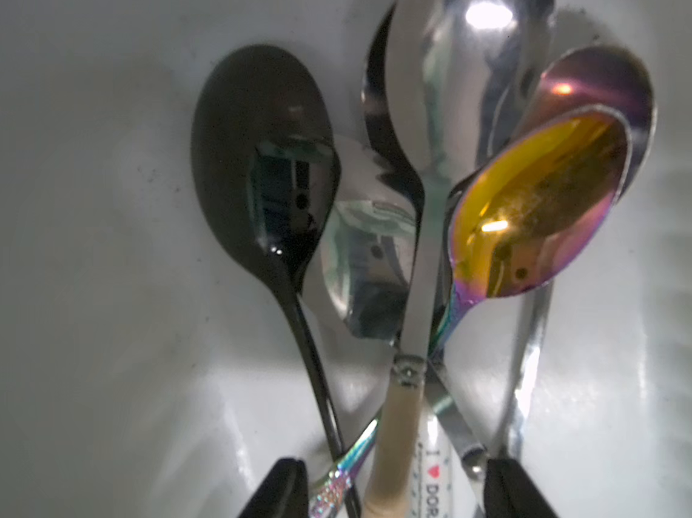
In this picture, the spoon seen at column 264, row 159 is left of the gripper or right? Hmm, left.
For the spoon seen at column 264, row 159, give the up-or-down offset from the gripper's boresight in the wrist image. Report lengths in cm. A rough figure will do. That's 6 centimetres up, gripper frame.
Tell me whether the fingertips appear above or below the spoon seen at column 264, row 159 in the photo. In the photo, the fingertips are below the spoon seen at column 264, row 159.
